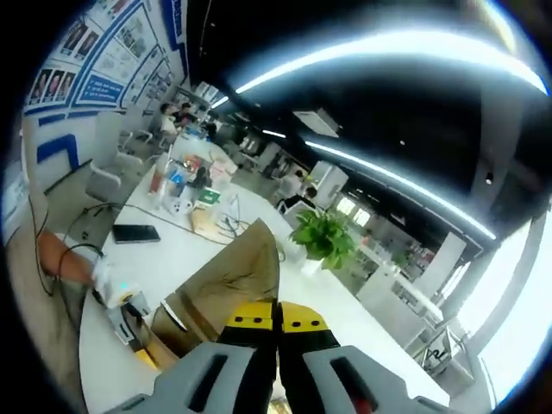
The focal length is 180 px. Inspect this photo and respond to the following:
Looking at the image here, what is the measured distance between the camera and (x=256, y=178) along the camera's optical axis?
219.22 inches

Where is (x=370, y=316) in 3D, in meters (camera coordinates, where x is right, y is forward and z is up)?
(0.496, 0.843, -0.590)

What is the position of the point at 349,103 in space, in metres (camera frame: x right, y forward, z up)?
(1.155, 2.645, 1.919)

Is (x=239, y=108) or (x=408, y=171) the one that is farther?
(x=239, y=108)

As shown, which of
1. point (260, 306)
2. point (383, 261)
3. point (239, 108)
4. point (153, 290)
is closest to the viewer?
point (260, 306)

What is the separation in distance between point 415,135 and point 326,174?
3479 mm

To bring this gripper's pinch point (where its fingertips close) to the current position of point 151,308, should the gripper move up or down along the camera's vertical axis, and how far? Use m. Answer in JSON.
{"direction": "down", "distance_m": 0.152}

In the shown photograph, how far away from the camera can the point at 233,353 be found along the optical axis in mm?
52

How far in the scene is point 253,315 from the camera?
8.5 centimetres

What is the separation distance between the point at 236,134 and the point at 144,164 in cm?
372.7

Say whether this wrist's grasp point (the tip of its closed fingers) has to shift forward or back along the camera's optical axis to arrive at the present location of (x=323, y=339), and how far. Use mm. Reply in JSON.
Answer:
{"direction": "back", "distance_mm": 61}

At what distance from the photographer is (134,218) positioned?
470 millimetres

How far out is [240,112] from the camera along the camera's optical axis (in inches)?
209.58

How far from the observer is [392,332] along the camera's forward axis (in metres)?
0.757

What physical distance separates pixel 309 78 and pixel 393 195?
411.2cm

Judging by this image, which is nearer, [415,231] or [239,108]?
[415,231]

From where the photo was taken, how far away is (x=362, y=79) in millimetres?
1905

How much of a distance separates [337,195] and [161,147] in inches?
195.82

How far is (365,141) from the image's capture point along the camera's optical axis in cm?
346.7

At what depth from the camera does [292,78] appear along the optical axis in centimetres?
290.5

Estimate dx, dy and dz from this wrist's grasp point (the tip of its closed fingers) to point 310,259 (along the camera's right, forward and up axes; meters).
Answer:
(0.119, 0.722, -0.165)

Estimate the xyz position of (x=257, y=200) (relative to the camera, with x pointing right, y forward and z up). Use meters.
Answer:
(-0.244, 1.707, 0.115)

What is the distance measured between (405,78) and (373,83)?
0.571 meters

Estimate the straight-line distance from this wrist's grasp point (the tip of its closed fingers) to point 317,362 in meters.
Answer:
0.078

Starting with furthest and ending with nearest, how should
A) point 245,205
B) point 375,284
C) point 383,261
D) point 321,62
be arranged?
point 383,261
point 375,284
point 321,62
point 245,205

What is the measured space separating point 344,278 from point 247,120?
212.35 inches

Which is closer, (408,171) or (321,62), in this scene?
(321,62)
